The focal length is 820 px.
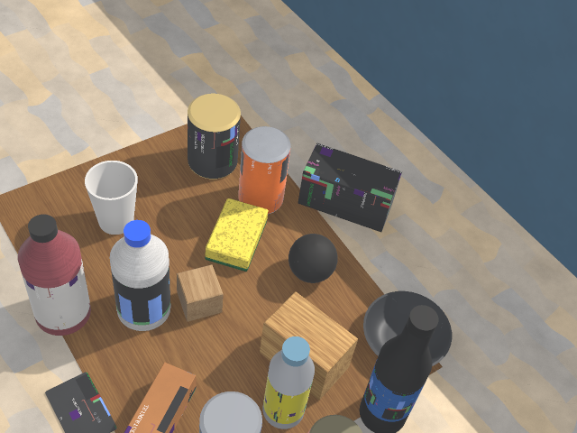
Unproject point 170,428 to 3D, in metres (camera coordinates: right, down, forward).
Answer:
(-0.137, 0.246, 0.964)

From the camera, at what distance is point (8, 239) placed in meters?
1.129

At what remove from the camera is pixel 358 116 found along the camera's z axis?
1.333 metres

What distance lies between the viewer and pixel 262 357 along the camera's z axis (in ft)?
3.457

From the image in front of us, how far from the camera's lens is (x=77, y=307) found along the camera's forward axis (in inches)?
40.08

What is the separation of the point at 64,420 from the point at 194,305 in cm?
20.4

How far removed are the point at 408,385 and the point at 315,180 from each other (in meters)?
0.363

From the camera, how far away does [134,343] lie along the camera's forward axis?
1050mm

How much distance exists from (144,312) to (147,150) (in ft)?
1.024

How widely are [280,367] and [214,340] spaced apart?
0.590ft

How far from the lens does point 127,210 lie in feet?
3.640

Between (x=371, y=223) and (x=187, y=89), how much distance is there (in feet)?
1.258

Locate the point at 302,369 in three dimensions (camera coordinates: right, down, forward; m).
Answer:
(0.015, 0.167, 0.902)

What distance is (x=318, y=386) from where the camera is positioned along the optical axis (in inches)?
39.41

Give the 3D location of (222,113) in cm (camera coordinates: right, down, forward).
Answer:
(-9.2, -14.4, 115.5)

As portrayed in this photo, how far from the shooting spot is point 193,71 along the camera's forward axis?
1.360 meters

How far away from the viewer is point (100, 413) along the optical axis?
989 millimetres

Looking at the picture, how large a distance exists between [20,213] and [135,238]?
11.58 inches
